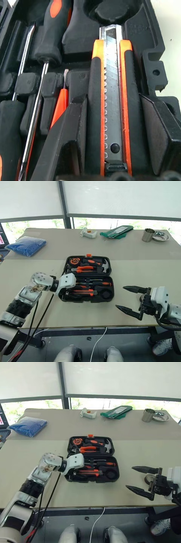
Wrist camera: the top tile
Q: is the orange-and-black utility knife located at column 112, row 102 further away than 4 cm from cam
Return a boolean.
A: true
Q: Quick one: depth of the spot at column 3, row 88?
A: roughly 12.9 cm
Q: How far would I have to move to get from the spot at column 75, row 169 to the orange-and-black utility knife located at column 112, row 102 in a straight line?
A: roughly 4.5 cm
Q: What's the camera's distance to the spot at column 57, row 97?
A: roughly 11.6 cm
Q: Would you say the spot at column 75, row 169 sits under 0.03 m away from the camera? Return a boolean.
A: false
